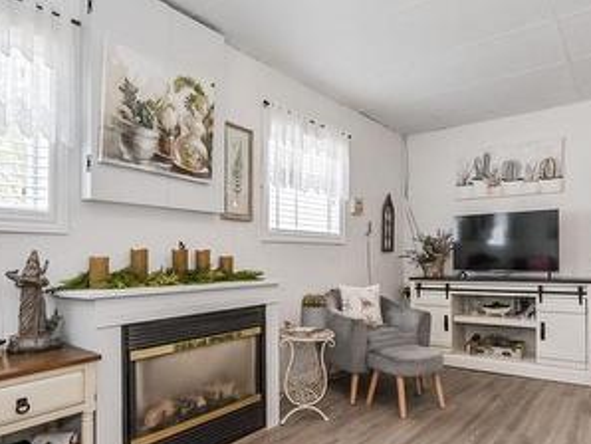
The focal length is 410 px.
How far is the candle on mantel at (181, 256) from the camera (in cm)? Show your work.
Edge pixels: (179, 241), (179, 277)
Real size ~ 22.0 cm
Apparent size = 277 - 241 = 36 px
Distance = focal length * real size / apparent size = 410 * 22.0 / 36 = 250.6 cm
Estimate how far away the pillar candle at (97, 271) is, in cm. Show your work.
Edge pixels: (98, 255), (98, 288)
Real size ~ 16.2 cm
Apparent size = 288 - 255 = 33 px
Distance = focal length * real size / apparent size = 410 * 16.2 / 33 = 201.3 cm
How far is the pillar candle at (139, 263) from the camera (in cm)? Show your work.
Edge pixels: (139, 247), (139, 277)
Real size ~ 16.6 cm
Apparent size = 277 - 247 = 30 px
Distance = focal length * real size / apparent size = 410 * 16.6 / 30 = 226.9 cm
